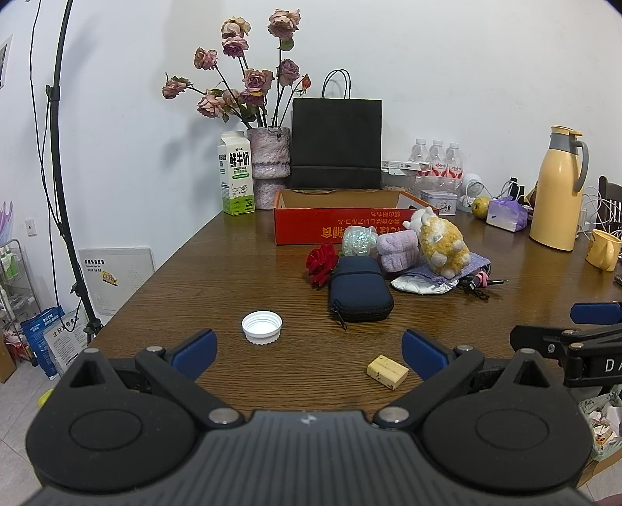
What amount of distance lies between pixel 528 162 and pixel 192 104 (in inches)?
49.13

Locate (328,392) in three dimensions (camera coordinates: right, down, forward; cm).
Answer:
(1.6, 11.0, 22.3)

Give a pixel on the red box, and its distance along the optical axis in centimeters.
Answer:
(296, 229), 53.4 centimeters

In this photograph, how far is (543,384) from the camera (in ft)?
0.205

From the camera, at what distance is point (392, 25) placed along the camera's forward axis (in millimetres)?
692

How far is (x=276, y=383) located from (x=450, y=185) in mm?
863

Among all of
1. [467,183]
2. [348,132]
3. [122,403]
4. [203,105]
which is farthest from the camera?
[467,183]

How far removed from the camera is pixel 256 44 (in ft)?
2.400

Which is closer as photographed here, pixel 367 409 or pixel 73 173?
pixel 367 409

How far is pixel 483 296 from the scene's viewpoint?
0.350 metres

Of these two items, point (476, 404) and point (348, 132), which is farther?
point (348, 132)

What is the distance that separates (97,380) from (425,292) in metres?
0.368

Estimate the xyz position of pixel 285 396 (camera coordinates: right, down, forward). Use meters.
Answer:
(-0.020, 0.112, 0.218)

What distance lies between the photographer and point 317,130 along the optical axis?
751 millimetres

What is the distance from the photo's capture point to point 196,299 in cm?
36.3

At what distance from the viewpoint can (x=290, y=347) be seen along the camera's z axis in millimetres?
278

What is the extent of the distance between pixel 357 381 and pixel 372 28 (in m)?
0.985

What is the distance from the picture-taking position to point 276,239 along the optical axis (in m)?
0.541
